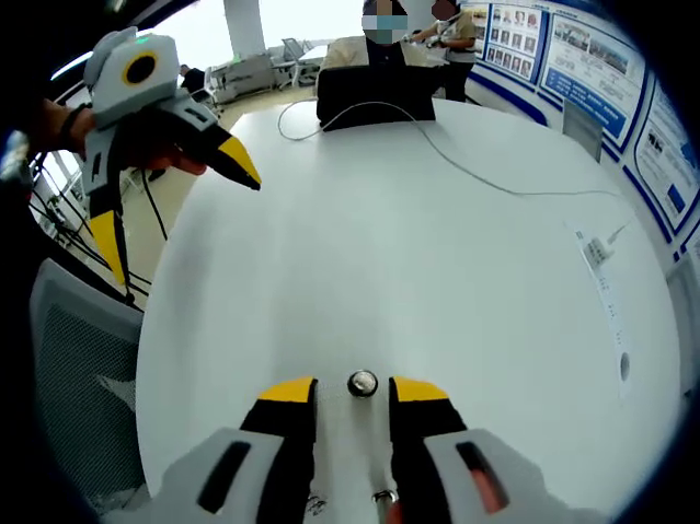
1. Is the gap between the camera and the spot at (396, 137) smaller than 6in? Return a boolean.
False
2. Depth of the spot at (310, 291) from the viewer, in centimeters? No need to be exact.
19cm
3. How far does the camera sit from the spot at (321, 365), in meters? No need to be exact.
0.16m
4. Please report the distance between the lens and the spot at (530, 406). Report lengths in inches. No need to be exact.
5in
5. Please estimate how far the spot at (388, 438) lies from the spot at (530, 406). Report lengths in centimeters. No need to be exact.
13cm
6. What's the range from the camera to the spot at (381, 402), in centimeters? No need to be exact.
14cm
